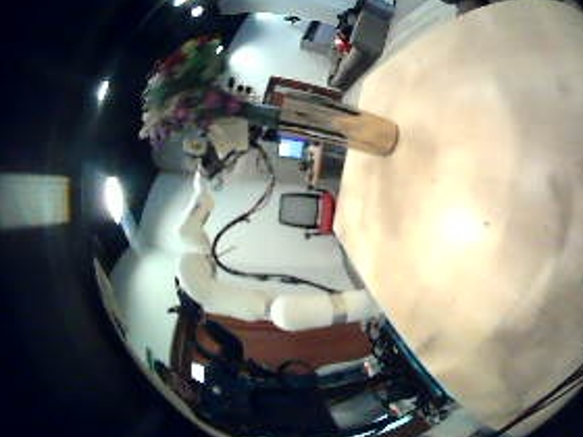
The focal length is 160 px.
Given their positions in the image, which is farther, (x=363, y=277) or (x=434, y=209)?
(x=363, y=277)

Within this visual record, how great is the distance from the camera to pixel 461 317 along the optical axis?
4.67 inches

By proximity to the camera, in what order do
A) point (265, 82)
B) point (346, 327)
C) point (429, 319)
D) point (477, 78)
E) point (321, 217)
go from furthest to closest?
1. point (265, 82)
2. point (321, 217)
3. point (346, 327)
4. point (429, 319)
5. point (477, 78)

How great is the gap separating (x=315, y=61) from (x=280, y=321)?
4.243m

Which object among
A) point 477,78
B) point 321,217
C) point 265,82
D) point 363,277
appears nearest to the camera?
point 477,78

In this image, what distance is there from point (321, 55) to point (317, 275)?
14.243 ft

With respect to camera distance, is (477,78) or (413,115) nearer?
(477,78)

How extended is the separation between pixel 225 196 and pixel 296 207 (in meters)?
1.175

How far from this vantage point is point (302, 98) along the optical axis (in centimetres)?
27.0

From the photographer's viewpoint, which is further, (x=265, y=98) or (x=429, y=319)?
(x=265, y=98)

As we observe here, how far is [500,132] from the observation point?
0.163 ft

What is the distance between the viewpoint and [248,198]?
2.468 m

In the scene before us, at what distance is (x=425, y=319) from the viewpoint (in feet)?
0.624

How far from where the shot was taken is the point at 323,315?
0.395m

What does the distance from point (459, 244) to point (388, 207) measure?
0.202 meters

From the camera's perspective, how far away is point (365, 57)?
4.396 feet

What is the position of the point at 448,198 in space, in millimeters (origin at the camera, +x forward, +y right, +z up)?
(154, 233, 23)

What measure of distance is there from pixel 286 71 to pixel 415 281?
13.665 feet

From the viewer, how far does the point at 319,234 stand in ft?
6.159

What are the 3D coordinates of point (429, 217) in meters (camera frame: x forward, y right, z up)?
(0.196, 0.230, -0.006)

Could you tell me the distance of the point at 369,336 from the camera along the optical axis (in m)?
0.443

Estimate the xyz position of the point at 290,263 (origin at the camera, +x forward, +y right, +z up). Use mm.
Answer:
(2091, -34, -571)

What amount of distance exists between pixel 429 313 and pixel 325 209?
1601 mm
